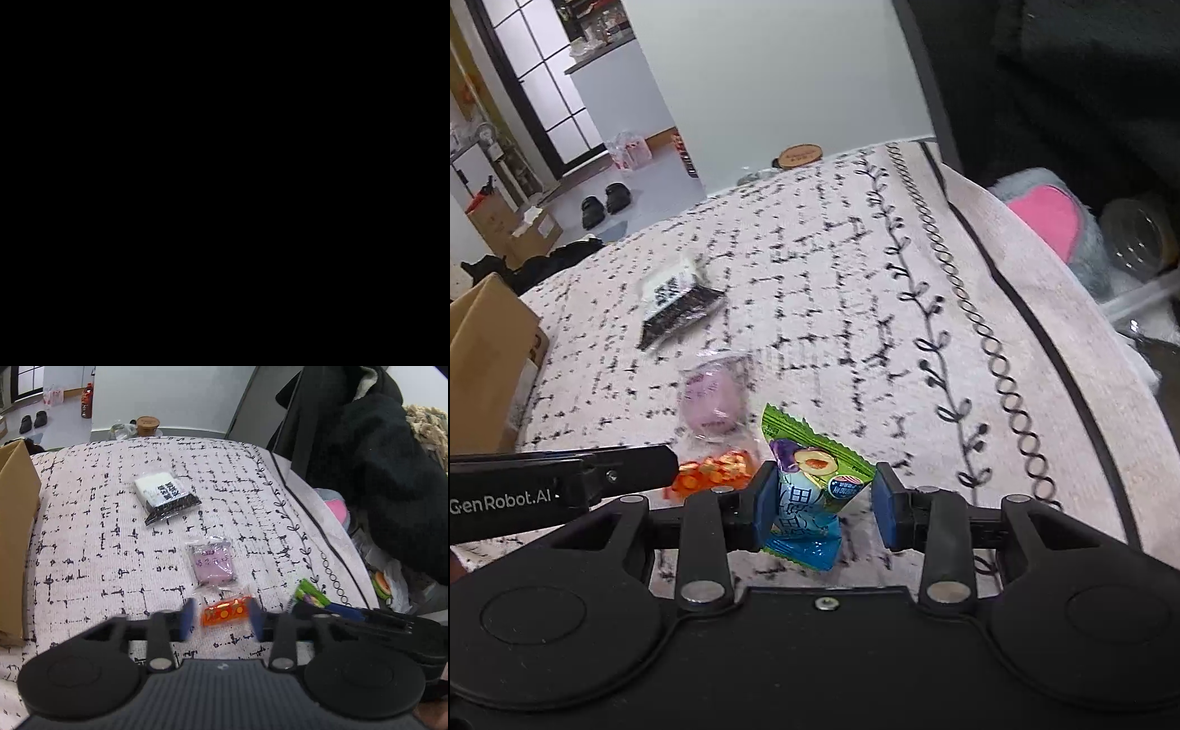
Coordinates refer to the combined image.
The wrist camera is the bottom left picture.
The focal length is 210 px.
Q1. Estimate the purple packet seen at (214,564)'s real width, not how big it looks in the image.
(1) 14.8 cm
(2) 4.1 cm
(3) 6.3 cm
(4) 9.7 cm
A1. (2)

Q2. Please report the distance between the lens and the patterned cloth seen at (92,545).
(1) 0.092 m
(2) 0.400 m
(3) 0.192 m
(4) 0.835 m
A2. (3)

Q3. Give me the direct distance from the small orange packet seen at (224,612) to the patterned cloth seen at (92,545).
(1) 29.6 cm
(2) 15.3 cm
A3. (2)

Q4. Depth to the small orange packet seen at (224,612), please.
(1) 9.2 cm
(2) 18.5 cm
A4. (2)

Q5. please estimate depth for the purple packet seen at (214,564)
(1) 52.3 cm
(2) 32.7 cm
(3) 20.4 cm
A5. (3)

